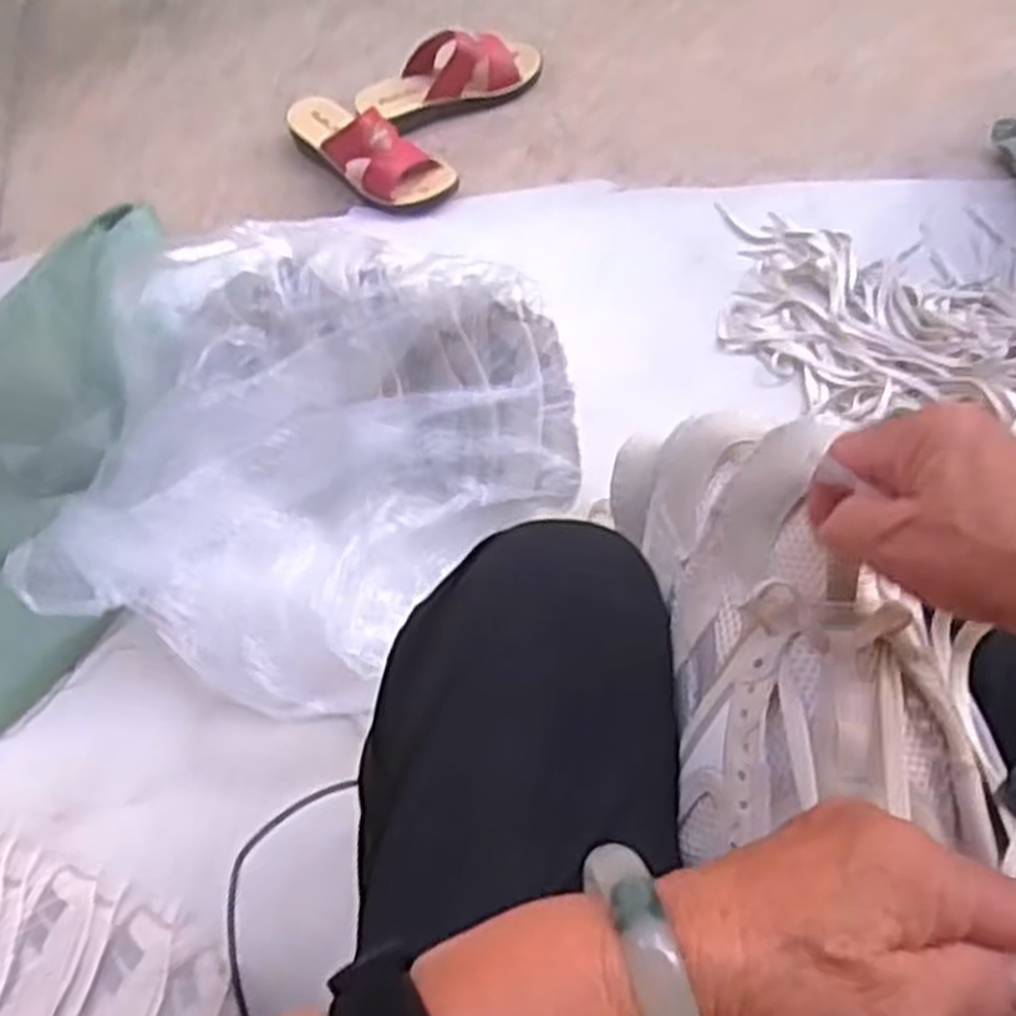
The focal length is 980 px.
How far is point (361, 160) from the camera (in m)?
1.08
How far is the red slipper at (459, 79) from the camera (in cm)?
116.1
